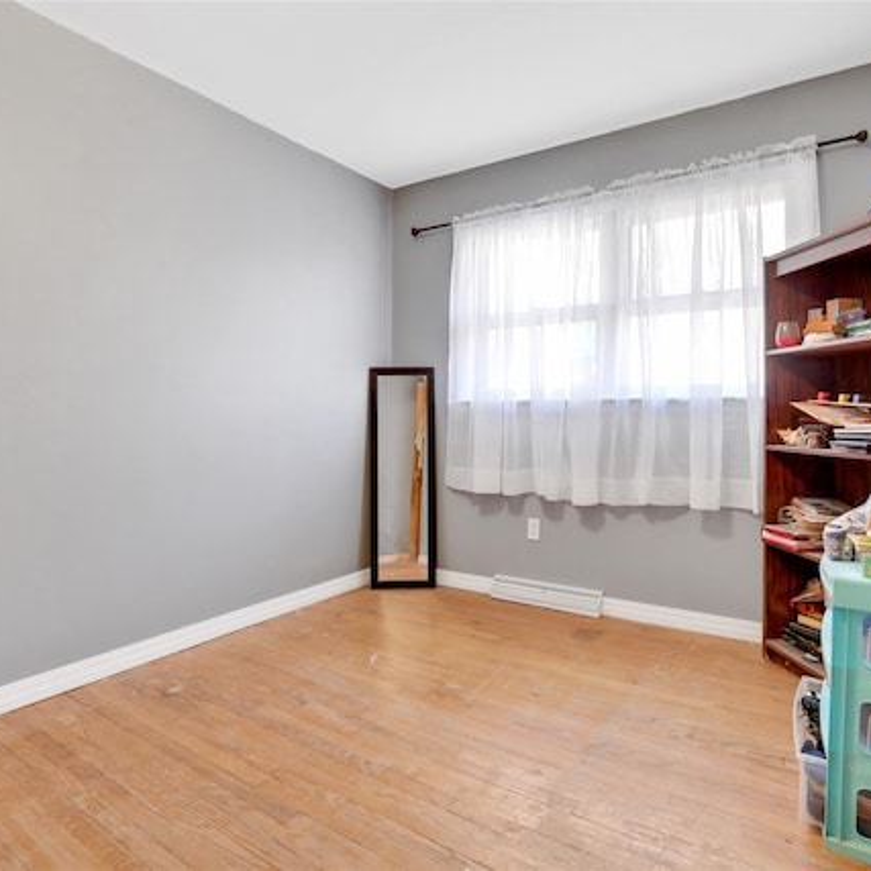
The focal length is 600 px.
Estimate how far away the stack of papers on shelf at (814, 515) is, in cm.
237.5
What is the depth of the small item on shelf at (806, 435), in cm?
234.6
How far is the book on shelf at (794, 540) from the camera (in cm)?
231.6
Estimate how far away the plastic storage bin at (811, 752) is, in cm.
147.3
